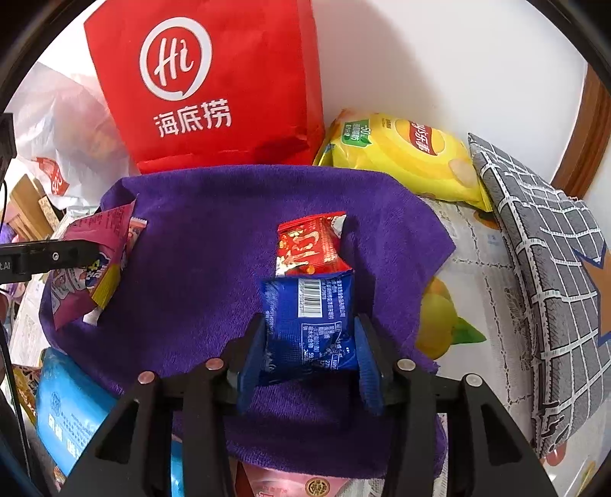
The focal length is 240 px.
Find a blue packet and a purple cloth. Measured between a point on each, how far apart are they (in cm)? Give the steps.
Blue packet: pixel (308, 313), depth ≈ 10.9 cm
Purple cloth: pixel (187, 292), depth ≈ 16.2 cm
Difference in the image plane ≈ 9.3 cm
Depth difference = 16.2 − 10.9 = 5.3 cm
Total distance = √(difference in the image plane² + depth difference²) = √(9.3² + 5.3²) = 10.7 cm
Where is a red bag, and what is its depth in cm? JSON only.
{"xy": [213, 82], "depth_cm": 13.6}
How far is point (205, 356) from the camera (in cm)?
13.3
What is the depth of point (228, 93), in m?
0.145
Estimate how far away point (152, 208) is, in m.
0.225
